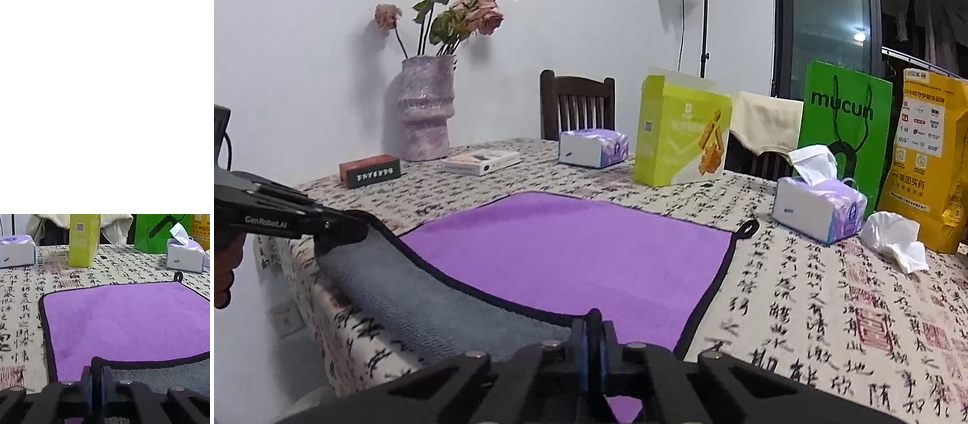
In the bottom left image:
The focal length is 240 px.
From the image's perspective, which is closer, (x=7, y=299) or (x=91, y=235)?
(x=7, y=299)

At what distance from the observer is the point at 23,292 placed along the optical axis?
1.343 ft

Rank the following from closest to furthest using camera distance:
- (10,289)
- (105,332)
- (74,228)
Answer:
1. (105,332)
2. (10,289)
3. (74,228)

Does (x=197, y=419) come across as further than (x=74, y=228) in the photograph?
No

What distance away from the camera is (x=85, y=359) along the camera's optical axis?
0.242 metres

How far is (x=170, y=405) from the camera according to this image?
8.5cm

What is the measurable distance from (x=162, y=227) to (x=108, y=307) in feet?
1.682

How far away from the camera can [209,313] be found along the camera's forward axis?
355 mm

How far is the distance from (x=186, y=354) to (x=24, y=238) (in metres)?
0.509

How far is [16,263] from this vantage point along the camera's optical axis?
0.557m

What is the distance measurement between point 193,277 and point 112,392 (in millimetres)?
515

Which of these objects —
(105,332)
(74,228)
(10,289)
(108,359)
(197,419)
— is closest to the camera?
(197,419)

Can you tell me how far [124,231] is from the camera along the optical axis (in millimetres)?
1566

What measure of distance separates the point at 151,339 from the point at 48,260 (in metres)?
0.444

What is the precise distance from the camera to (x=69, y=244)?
0.547 meters

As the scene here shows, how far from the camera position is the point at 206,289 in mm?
473

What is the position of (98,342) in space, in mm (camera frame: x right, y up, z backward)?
(-7, -27, -273)

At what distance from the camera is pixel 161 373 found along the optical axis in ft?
0.695

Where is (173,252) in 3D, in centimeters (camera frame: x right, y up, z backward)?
(17.7, 16.8, -57.5)

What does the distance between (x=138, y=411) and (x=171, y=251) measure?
563 mm

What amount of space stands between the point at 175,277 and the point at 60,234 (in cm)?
115.6

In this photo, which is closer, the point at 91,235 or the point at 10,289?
the point at 10,289

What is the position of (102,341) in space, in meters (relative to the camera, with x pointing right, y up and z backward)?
(-0.003, -0.026, -0.273)
